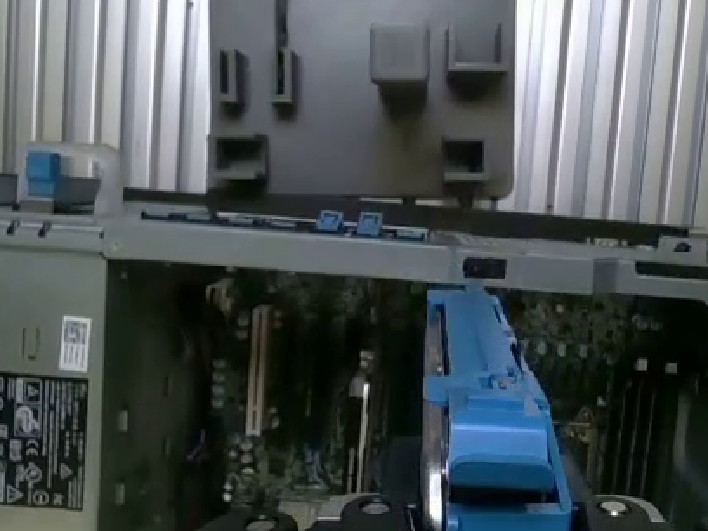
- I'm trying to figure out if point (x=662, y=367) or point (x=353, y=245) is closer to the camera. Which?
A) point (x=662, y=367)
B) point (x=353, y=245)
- B) point (x=353, y=245)
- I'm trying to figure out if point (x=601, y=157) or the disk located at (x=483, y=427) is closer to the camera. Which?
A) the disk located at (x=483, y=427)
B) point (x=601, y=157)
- A) the disk located at (x=483, y=427)
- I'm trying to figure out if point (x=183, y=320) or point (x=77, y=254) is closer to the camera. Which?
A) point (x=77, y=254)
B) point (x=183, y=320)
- A) point (x=77, y=254)
